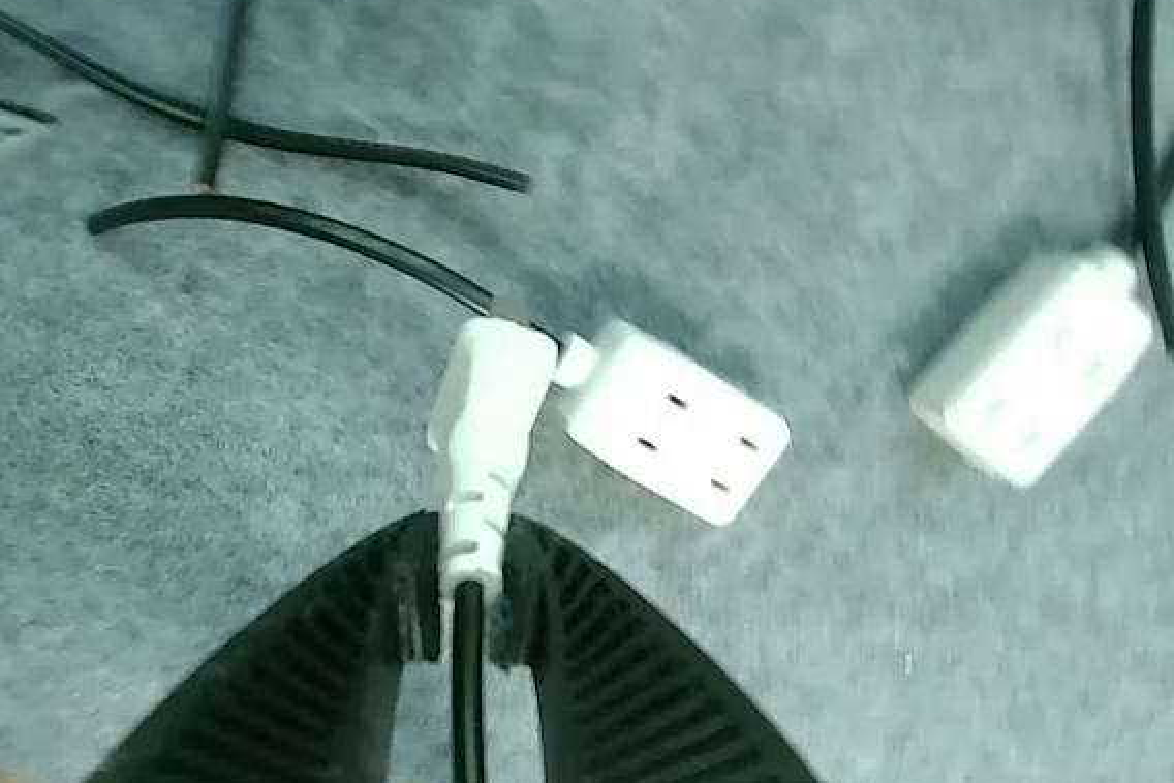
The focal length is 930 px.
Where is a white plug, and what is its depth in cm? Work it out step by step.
Position in the image: (1038, 360)
Opposite edges: (959, 450), (1130, 259)
Span in the image = √((1130 − 959)² + (450 − 259)²) = 256 px
True span ≈ 6.0 cm
Distance = focal length × true span ÷ span in the image = 930 × 6.0 ÷ 256 = 21.8 cm
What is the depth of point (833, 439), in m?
0.234
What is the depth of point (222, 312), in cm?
22.3
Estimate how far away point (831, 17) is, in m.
0.210
